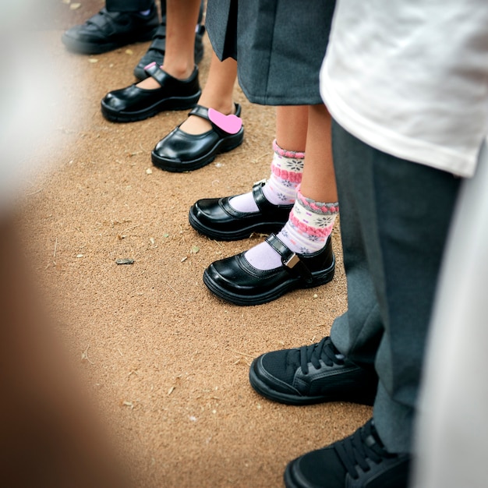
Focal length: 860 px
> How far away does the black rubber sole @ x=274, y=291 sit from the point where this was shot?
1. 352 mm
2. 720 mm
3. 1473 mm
3
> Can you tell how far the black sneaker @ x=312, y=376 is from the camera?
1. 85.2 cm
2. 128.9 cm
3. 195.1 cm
2
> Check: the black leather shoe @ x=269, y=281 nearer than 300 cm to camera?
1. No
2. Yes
2
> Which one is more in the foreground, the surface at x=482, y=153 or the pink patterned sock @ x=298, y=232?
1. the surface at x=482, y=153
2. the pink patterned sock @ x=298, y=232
1
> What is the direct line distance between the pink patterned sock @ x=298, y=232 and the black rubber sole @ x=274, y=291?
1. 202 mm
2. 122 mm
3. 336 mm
2
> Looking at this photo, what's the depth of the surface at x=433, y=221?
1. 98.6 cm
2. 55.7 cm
1
